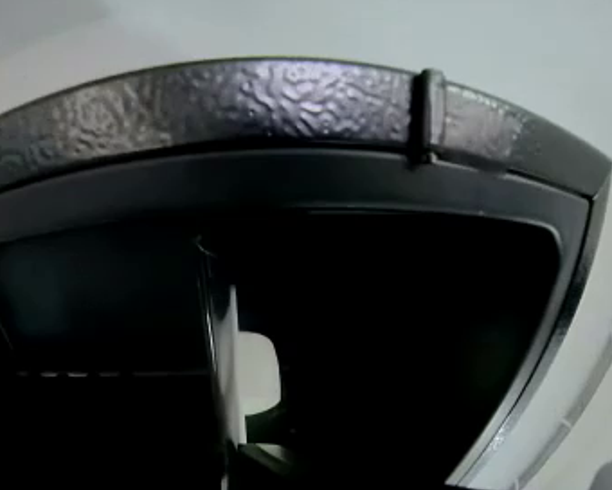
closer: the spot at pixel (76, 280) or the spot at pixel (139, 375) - the spot at pixel (76, 280)
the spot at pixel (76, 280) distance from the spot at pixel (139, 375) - 19 centimetres
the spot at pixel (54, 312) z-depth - 31 centimetres
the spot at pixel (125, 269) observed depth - 33 centimetres
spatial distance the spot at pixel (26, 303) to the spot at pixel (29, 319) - 3 centimetres
